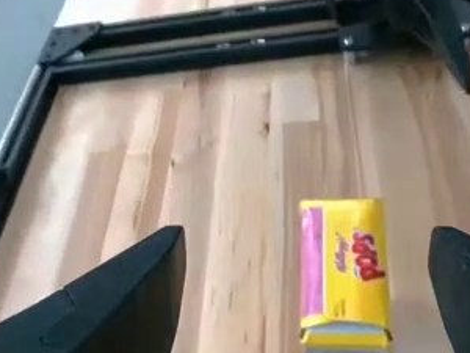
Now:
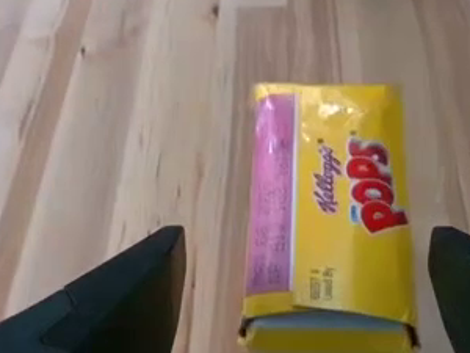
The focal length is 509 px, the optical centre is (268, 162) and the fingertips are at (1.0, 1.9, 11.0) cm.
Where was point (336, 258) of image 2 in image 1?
[347, 295]
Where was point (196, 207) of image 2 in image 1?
[263, 274]
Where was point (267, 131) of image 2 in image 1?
[308, 228]
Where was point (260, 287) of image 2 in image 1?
[309, 312]
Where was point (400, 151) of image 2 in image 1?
[382, 237]
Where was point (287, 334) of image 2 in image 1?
[324, 336]
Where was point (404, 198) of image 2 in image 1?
[384, 263]
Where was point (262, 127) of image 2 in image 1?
[305, 226]
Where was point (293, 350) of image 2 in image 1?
[328, 344]
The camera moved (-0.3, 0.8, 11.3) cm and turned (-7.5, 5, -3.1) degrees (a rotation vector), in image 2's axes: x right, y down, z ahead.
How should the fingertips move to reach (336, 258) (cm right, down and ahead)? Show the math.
Same point in image 1: (347, 295)
Lens distortion: small
Without the rotation = (347, 295) rotated by (7.5, -5, 3.1) degrees = (295, 228)
Shift in x = 295 − 336 = -41 px
Pixels from centre = 295 − 268 = 27 px
Depth = (focal length × move right − pixels from centre × move ahead) ÷ shift = (509 × (-0.3) − 27 × 11.3) ÷ (-41) = (-152.7 − 305.1) ÷ (-41) = -457.8 ÷ (-41) = 11.2 cm
Right of the camera = (x − centre x) × depth ÷ focal length = (336 − 268) × 11.2 ÷ 509 = 1.5 cm
Down from the camera = (y − centre y) × depth ÷ focal length = (258 − 162) × 11.2 ÷ 509 = 2.1 cm
Offset = (right, down, depth) − fingertips = (1.5, 2.1, 11.2) − (1.0, 1.9, 11.0) = (0.5, 0.2, 0.2) cm
Between the fingers? yes
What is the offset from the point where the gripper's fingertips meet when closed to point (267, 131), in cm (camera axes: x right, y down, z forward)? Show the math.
Same point in image 1: (308, 228)
Lens distortion: small
Without the rotation = (308, 228) rotated by (7.5, -5, 3.1) degrees = (262, 162)
Shift in y = 162 − 131 = 31 px
Pixels from centre = 162 − 162 = 0 px
Depth = (focal length × move down − pixels from centre × move ahead) ÷ shift = (509 × 0.8 − 0 × 11.3) ÷ 31 = (407.2 − 0) ÷ 31 = 407.2 ÷ 31 = 13.1 cm
Right of the camera = (x − centre x) × depth ÷ focal length = (267 − 268) × 13.1 ÷ 509 = 0.0 cm
Down from the camera = (y − centre y) × depth ÷ focal length = (131 − 162) × 13.1 ÷ 509 = -0.8 cm
Offset = (right, down, depth) − fingertips = (0.0, -0.8, 13.1) − (1.0, 1.9, 11.0) = (-1.0, -2.7, 2.1) cm
Between the fingers? no
